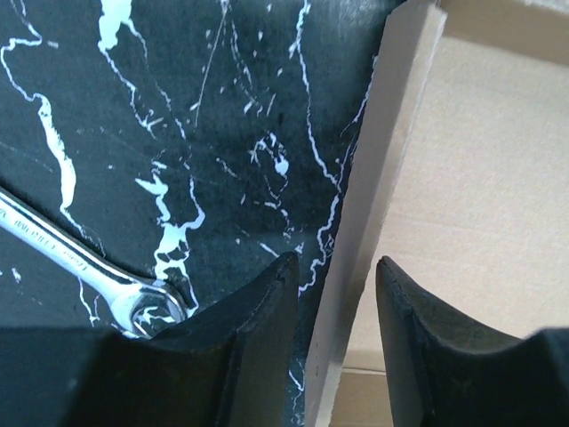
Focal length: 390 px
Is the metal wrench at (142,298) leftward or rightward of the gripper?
For the metal wrench at (142,298), it's left.
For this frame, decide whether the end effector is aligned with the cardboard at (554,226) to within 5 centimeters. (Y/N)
N.
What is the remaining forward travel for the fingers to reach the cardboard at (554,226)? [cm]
About 3.7 centimeters along the axis.
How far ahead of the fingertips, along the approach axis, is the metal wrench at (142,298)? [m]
Approximately 0.007 meters.
